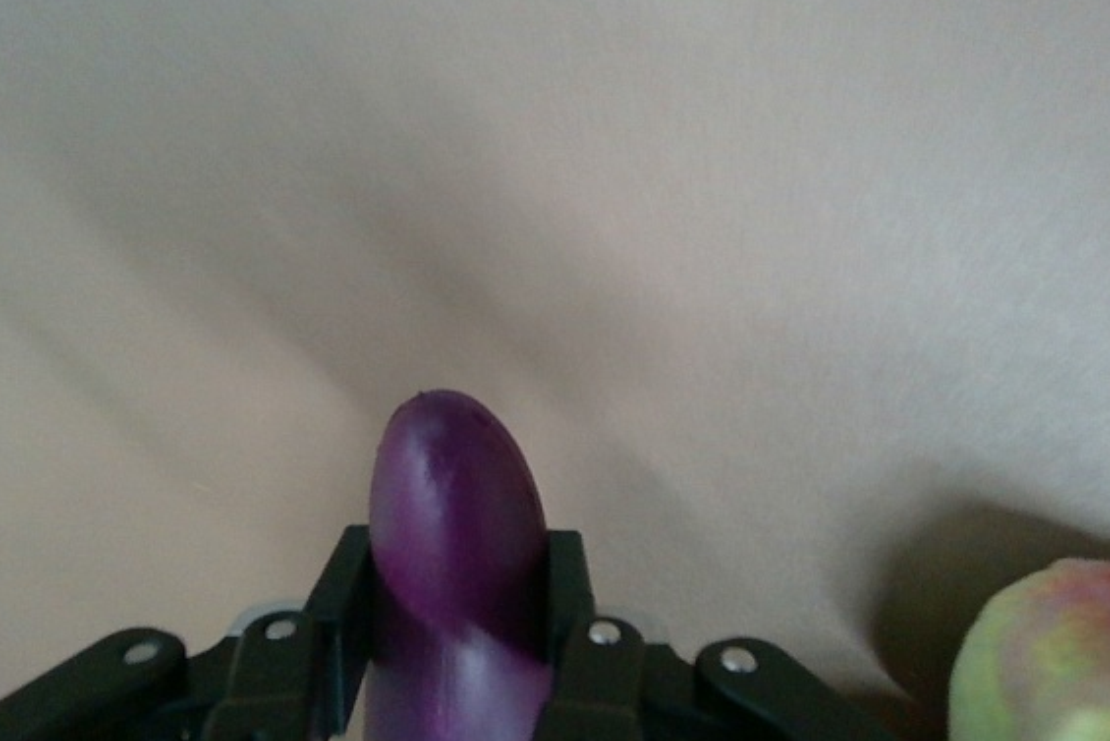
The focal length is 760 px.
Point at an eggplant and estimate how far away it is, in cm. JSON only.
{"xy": [460, 677], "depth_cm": 13.1}
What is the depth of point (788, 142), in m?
0.179
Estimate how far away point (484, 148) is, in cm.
19.6
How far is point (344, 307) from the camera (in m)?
0.216
